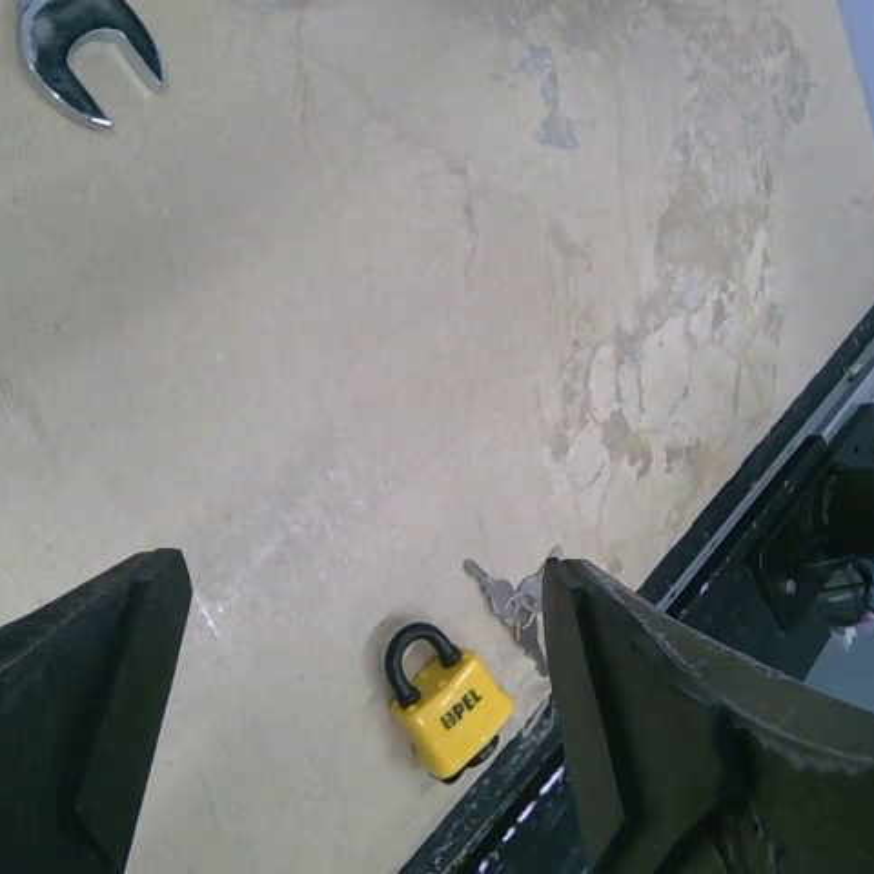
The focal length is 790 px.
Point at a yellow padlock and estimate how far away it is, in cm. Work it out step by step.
Position in the image: (452, 709)
Edge pixels: (391, 639), (487, 756)
Size in pixels = √((487 - 391)² + (756 - 639)²) = 151 px
True size ≈ 6.8 cm
Distance from the camera = focal length × true size / size in pixels = 790 × 6.8 / 151 = 35.6 cm
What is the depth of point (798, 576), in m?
0.532
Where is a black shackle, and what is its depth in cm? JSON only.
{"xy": [416, 632], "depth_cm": 34.9}
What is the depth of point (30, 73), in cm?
27.0
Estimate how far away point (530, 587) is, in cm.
40.5
